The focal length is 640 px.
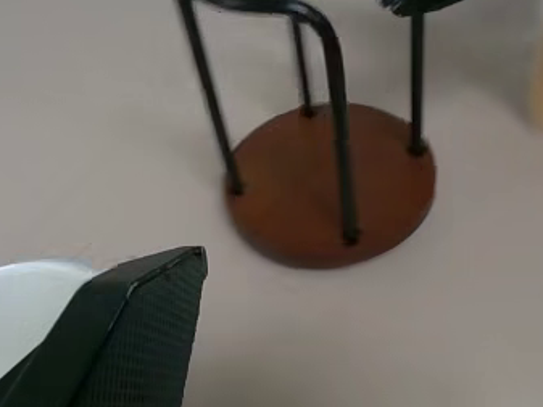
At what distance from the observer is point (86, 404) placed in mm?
66

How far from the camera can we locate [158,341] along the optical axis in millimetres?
84

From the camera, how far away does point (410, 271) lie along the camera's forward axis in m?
0.288

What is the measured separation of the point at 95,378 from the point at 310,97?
301 mm

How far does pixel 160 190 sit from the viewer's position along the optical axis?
0.341m

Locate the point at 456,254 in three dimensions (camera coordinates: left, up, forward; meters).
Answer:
(-0.088, -0.025, 0.292)

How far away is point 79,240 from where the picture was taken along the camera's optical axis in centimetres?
32.4

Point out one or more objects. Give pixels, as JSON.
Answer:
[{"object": "wire cup holder", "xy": [326, 176]}]

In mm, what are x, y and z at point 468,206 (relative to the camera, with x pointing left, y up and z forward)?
(-100, -2, 312)

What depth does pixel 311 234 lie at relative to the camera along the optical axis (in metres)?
0.301

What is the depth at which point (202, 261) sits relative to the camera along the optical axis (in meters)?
0.106

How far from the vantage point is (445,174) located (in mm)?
329

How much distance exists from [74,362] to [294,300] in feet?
0.725
